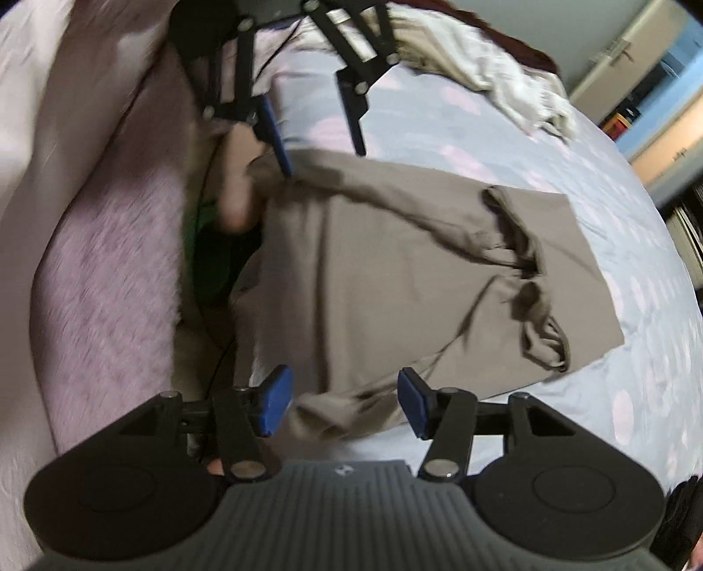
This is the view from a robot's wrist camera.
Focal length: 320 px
The z-distance from the camera to point (449, 408) is 0.084 m.
The distance from the camera to point (132, 313) is 0.175 m.
From where the picture was taken, point (328, 135) is about 0.278 m away.
From the viewpoint of this photo, point (523, 79) is 0.445 m away.
In this image, the depth of point (291, 261) is roughly 0.231 m.
Between point (128, 271) and point (498, 39), the nearer to the camera turns out to be point (128, 271).
The actual distance between point (291, 261) and point (328, 135) is close to 0.133 m.
